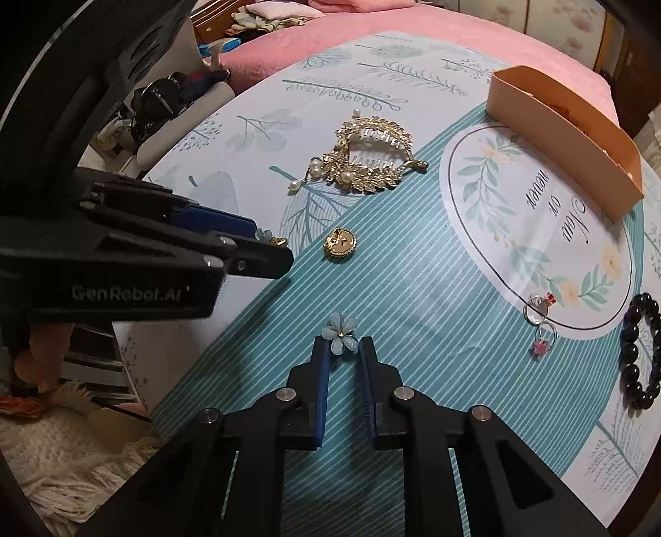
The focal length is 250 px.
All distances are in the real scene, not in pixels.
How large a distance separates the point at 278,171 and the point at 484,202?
159 mm

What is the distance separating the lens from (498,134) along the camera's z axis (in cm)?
16.9

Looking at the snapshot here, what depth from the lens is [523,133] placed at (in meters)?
0.16

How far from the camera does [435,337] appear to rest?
127 millimetres

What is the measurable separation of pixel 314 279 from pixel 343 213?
0.158ft

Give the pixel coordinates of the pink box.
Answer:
(569, 140)

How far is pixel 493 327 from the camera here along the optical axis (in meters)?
0.12

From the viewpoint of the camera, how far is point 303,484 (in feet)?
0.36

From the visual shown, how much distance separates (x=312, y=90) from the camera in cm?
23.4

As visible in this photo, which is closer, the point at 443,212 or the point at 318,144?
the point at 443,212

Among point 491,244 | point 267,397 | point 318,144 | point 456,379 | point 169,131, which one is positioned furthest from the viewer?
point 169,131

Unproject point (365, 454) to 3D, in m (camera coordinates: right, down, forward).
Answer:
(0.013, 0.089, 0.111)

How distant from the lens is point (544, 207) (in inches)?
5.47

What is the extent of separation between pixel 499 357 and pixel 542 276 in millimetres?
62

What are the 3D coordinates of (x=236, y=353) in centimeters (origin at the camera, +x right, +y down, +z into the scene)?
(-6.4, 4.2, 14.2)

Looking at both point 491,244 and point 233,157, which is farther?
point 233,157

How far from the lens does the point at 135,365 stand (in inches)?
5.98

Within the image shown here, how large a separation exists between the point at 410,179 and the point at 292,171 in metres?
0.09
